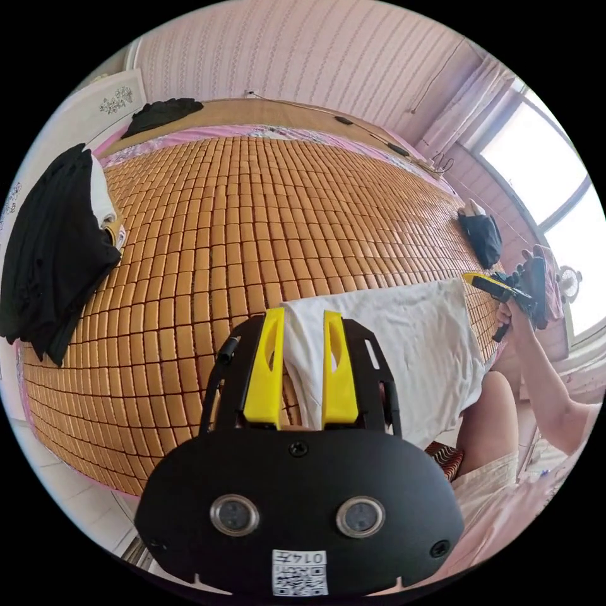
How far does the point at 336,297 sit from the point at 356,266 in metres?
0.083

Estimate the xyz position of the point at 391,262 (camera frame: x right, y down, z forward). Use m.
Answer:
(0.179, -0.096, 0.343)

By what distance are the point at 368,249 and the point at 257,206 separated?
0.235 m

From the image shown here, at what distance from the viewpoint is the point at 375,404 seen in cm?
6.3

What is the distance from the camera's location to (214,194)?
0.286 meters

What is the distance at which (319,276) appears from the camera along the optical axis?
0.279m

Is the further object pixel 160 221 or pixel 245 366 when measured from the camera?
pixel 160 221

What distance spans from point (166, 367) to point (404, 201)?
735mm

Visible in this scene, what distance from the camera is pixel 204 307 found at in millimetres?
213

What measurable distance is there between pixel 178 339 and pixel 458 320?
21.67 inches

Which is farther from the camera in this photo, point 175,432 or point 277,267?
point 277,267

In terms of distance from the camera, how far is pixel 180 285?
0.701ft

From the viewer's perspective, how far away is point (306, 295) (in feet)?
0.850

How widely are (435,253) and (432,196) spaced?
477 mm

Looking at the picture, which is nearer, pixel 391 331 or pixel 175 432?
pixel 175 432

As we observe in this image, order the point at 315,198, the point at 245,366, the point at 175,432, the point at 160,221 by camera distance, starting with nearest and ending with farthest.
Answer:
the point at 245,366 < the point at 175,432 < the point at 160,221 < the point at 315,198

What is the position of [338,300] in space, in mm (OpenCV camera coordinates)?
(50, -12, 269)

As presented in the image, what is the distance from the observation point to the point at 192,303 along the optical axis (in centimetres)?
21.1

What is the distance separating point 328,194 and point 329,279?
24.1cm

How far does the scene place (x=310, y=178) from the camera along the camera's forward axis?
15.03 inches

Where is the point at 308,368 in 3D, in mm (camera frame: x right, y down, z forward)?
(4, 75, 214)

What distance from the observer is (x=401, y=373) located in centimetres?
25.2

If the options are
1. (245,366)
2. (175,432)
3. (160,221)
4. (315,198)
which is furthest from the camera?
(315,198)
